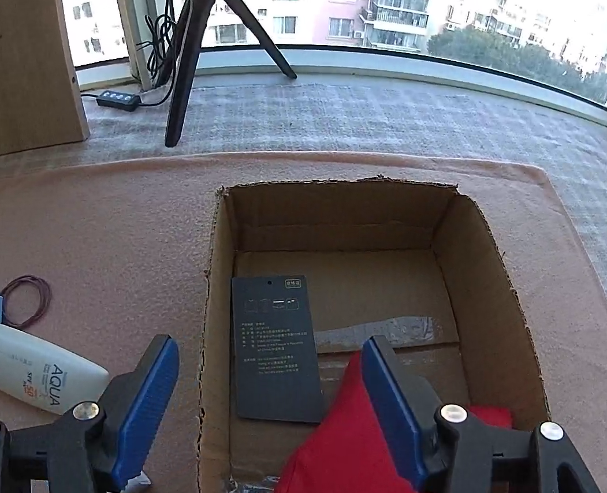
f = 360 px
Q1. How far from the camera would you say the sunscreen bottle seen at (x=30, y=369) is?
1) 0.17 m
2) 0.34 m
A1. 1

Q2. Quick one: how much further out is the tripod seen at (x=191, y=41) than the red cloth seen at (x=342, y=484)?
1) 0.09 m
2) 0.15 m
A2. 2

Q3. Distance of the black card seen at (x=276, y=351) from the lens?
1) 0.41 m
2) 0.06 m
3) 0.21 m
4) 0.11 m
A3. 3

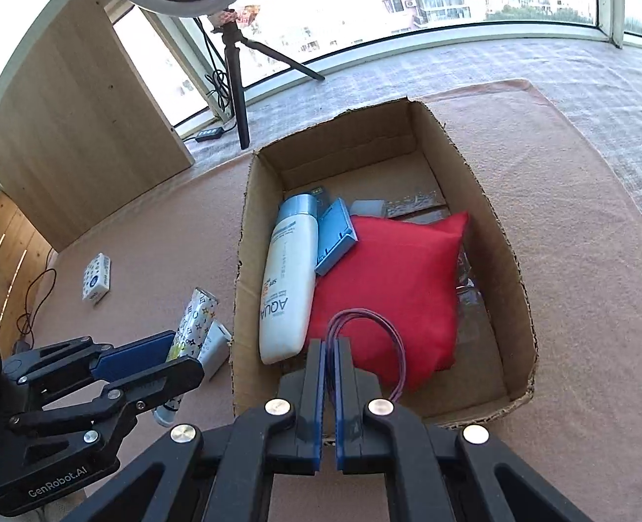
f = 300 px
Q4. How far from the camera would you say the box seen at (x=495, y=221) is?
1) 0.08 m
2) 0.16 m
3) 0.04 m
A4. 2

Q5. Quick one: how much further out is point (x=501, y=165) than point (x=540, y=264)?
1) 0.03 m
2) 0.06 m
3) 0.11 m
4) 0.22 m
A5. 2

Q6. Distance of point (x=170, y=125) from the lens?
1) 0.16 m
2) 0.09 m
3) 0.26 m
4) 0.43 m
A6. 4

